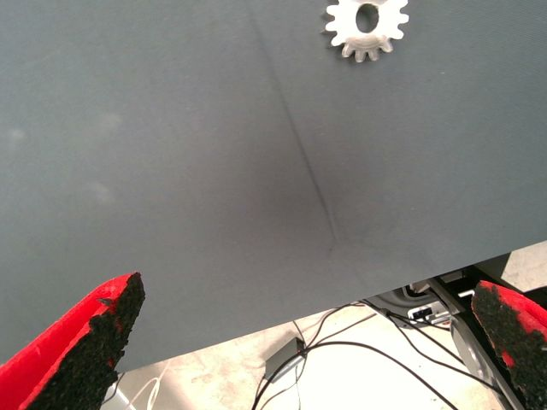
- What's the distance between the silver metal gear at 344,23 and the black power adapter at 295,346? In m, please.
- 1.543 m
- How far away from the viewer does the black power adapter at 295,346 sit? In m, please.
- 1.560 m
